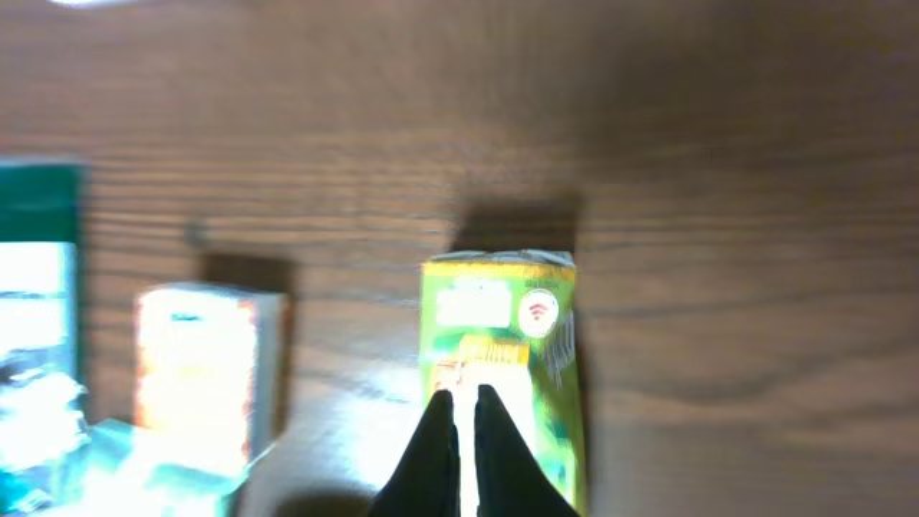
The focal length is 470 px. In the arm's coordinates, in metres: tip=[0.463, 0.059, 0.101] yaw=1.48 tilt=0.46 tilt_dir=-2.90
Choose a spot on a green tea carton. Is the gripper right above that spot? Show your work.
Green tea carton: at (496, 295)
Where the gripper would land: (485, 362)
Gap right in the picture ≈ 0.003 m
Gap up in the picture ≈ 0.022 m
Picture right, in the arm's axes = (cos(yaw), sin(yaw)) = (cos(1.48), sin(1.48)) = (0.091, 0.996)
Picture up, in the arm's axes = (-sin(yaw), cos(yaw)) = (-0.996, 0.091)
Move = gap right * picture right + gap up * picture up = 0.003 * (0.091, 0.996) + 0.022 * (-0.996, 0.091) = (-0.022, 0.005) m
New position = tip + move = (0.463, 0.059) + (-0.022, 0.005) = (0.441, 0.064) m
Distance to move = sqrt((-0.022)^2 + 0.005^2) = 0.023 m
Lined up (within 0.02 m)? 0.023 >= 0.02, so no
